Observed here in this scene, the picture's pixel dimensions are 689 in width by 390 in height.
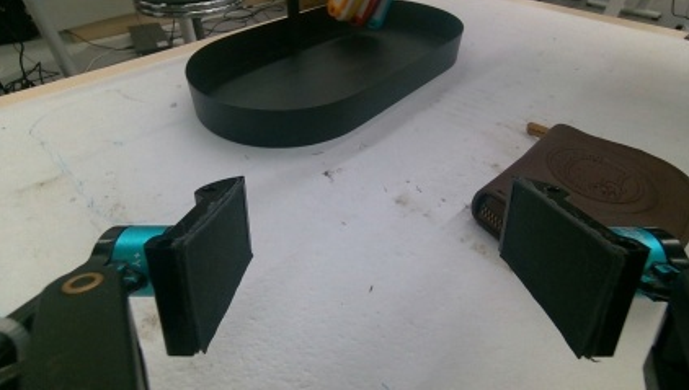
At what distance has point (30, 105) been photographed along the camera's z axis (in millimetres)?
290

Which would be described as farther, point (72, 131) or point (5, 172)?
point (72, 131)

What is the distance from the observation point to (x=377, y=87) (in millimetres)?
266

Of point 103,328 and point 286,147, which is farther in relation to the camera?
point 286,147

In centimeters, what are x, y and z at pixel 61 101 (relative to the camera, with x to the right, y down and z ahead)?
(-23.8, -7.8, 29.5)

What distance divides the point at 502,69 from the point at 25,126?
0.418 m

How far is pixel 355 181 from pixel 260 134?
0.074 meters

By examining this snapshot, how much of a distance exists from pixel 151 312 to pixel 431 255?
13.8 cm

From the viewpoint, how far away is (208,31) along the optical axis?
6.805 feet

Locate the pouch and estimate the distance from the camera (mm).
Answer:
(603, 173), 193 mm

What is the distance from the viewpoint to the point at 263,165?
23.7cm

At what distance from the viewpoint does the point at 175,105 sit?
294 mm

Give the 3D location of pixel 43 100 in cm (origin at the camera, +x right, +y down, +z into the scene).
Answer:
(-25.4, -8.0, 29.6)

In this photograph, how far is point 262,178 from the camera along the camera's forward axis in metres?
0.227

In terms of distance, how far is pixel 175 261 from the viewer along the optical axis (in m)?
0.067

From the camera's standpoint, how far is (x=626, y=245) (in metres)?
0.065

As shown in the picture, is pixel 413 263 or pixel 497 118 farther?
pixel 497 118

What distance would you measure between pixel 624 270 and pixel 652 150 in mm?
266
